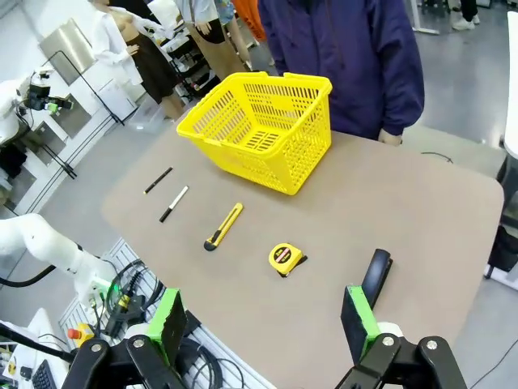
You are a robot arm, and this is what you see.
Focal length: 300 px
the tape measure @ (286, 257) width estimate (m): 0.06
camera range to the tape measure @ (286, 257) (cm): 60
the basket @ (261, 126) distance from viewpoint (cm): 90
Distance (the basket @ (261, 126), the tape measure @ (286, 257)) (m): 0.47
